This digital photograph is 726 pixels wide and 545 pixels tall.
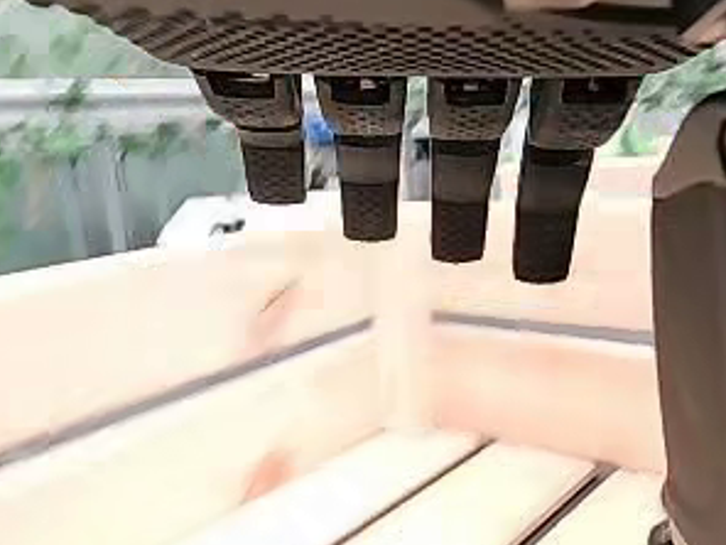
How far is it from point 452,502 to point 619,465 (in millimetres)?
91

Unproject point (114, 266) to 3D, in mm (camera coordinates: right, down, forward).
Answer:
(-102, -2, 314)

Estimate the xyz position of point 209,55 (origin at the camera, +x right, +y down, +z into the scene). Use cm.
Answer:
(-1.5, -2.2, 7.8)

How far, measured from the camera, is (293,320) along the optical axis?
15.03 inches

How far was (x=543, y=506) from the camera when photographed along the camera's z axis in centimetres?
33.0

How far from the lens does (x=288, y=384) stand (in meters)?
0.380

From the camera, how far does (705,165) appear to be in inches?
3.07

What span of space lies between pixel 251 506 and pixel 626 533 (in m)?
0.174

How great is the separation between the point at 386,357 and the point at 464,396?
0.165 ft

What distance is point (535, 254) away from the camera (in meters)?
0.165

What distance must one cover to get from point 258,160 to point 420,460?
0.893ft

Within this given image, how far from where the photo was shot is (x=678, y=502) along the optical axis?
0.339 ft

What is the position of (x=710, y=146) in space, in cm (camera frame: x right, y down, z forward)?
(3.6, -1.3, 7.7)

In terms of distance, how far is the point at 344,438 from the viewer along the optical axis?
405 millimetres

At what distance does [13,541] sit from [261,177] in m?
0.213

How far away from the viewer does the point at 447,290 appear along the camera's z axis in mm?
422

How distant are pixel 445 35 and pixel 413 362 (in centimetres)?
36.9

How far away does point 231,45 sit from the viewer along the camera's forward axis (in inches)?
2.97

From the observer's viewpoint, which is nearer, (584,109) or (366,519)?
(584,109)

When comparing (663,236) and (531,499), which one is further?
(531,499)
